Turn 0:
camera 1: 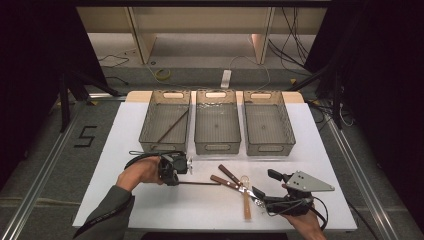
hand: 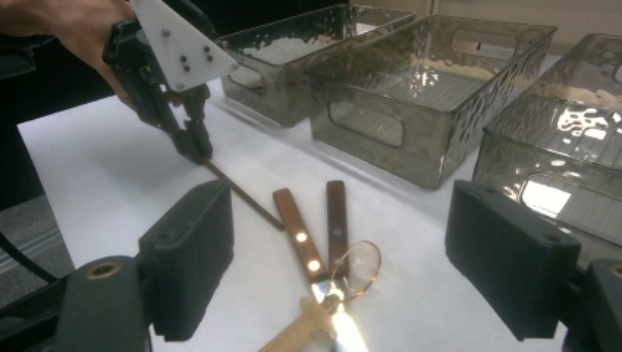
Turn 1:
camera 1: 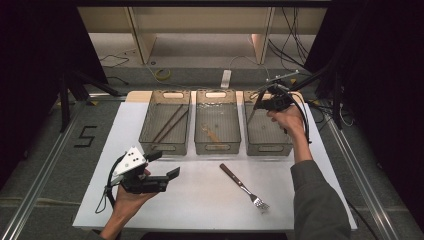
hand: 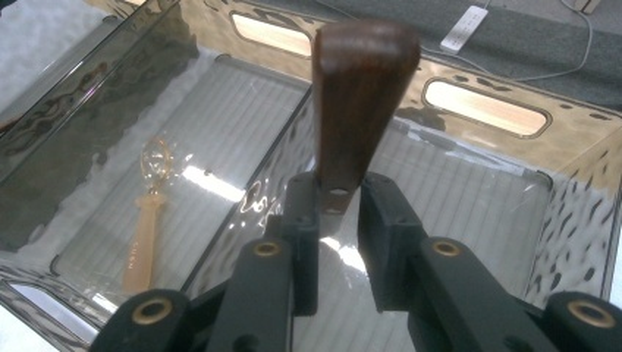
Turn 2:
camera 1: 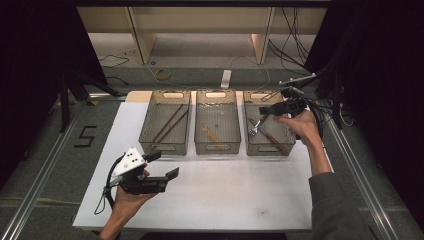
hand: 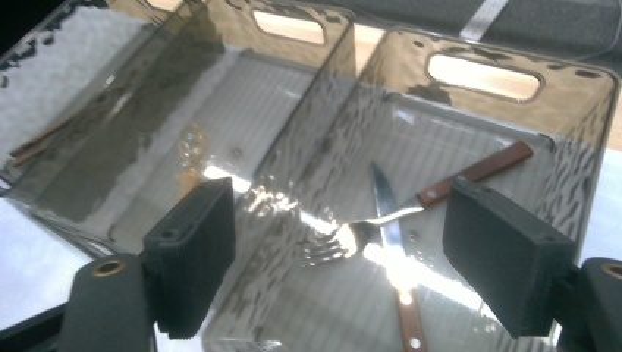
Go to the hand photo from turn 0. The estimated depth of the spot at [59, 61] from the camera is 0.977 meters.
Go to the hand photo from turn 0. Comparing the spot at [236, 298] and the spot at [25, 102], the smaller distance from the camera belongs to the spot at [236, 298].
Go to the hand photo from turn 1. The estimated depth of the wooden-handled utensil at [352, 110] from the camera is 0.060 meters.
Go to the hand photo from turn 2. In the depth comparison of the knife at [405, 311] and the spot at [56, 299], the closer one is the knife at [405, 311].
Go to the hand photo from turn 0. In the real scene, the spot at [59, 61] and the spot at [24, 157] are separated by 0.391 meters, point to point.
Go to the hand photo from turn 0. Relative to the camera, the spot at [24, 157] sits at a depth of 1.107 meters.
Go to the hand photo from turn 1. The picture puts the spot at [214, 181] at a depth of 0.276 meters.
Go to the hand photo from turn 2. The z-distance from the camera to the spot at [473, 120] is 0.287 meters.
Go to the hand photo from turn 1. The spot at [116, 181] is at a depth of 0.284 meters.
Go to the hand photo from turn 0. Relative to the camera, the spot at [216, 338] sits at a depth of 0.191 meters.
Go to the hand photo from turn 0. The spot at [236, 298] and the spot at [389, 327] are 0.098 meters apart.
